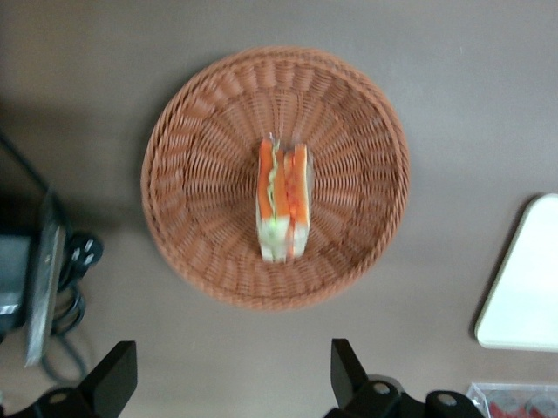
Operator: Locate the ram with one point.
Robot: no ram visible
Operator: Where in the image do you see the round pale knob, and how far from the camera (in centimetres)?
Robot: round pale knob not found
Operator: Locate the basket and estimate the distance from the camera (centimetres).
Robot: (182,156), 37.2 cm
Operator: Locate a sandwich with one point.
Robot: (284,199)
